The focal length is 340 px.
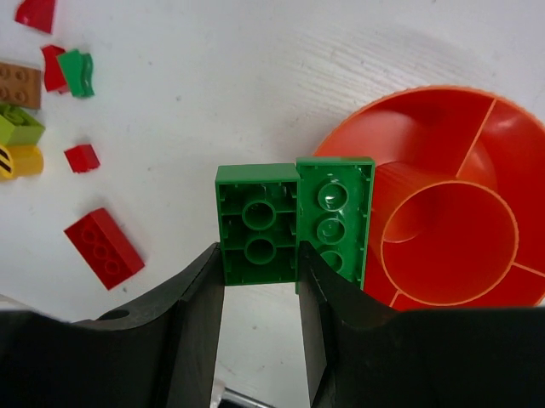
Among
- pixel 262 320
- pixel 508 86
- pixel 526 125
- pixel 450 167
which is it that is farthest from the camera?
pixel 262 320

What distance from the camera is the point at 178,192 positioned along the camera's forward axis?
28.6cm

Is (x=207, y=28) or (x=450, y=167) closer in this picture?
(x=450, y=167)

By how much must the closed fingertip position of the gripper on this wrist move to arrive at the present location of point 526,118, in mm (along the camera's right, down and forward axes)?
(129, -63, 14)

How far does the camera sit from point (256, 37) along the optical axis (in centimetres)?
25.4

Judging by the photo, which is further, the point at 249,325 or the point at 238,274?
the point at 249,325

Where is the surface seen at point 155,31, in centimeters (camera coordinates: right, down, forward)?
(-9.2, -13.6, 25.9)

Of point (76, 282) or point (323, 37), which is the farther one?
point (76, 282)

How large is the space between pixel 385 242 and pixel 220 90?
0.569 ft

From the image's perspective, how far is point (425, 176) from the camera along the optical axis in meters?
0.18

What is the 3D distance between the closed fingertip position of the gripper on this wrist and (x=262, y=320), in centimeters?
17.7

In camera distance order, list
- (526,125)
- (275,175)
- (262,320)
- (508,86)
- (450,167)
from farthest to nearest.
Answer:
(262,320) → (508,86) → (450,167) → (526,125) → (275,175)

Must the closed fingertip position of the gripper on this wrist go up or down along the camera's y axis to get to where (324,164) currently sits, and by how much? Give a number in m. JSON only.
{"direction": "up", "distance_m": 0.036}

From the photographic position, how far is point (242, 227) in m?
0.14

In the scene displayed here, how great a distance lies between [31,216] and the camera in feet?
1.00

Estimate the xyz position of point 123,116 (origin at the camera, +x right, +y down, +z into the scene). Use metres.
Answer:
(-0.124, -0.075, 0.276)

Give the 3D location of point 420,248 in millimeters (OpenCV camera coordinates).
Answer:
(100, 29, 229)

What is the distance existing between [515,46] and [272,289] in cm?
26.3

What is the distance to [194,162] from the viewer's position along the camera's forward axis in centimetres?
27.9

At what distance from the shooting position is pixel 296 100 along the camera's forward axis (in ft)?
0.86

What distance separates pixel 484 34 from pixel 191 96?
22.2 centimetres

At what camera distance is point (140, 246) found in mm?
300

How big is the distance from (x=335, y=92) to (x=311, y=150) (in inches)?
1.87

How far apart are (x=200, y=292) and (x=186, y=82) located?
216 mm

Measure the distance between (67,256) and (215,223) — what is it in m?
0.15

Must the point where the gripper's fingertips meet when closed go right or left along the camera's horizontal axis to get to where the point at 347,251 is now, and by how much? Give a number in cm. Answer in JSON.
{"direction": "right", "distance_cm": 3.8}

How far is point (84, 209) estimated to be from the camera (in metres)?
0.30
